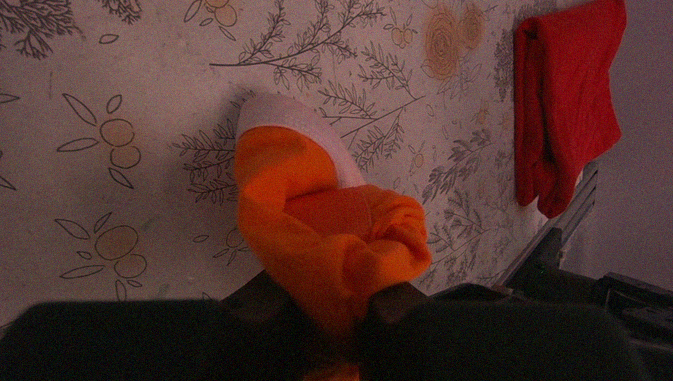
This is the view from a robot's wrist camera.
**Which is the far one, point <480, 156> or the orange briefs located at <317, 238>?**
Point <480, 156>.

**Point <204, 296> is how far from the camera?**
138 millimetres.

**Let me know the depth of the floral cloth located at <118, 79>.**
107 millimetres.

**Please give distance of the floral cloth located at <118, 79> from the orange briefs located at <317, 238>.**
82 millimetres.

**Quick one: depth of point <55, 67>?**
97 millimetres.

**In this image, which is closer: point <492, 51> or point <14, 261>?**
Point <14, 261>.

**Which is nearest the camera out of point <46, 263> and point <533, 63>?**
Point <46, 263>.

